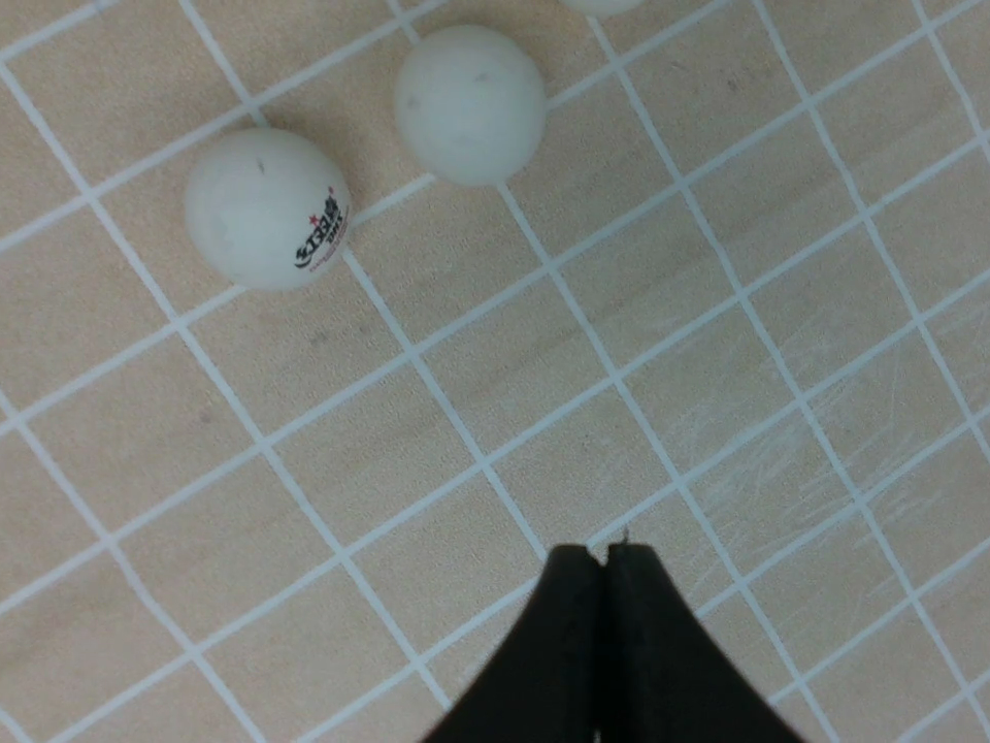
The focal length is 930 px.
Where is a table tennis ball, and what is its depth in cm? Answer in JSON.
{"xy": [267, 202], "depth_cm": 21.9}
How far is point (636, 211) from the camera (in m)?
0.279
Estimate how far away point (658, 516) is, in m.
0.289
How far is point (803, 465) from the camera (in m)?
0.300
